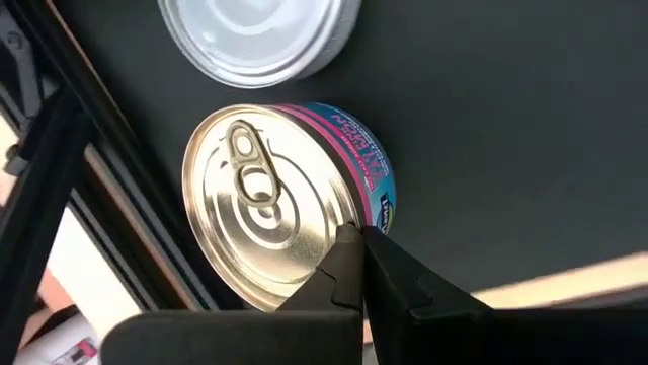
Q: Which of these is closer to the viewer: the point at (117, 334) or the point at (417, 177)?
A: the point at (117, 334)
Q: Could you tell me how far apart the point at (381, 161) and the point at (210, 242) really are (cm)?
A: ~8.0 cm
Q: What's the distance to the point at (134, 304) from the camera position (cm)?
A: ~25.0 cm
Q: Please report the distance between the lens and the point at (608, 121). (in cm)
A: ~13.5 cm
